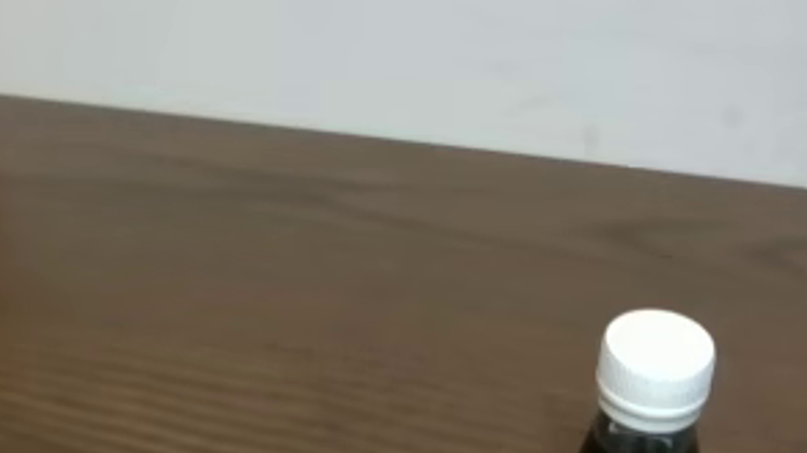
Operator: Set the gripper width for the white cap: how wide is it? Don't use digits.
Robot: one inch
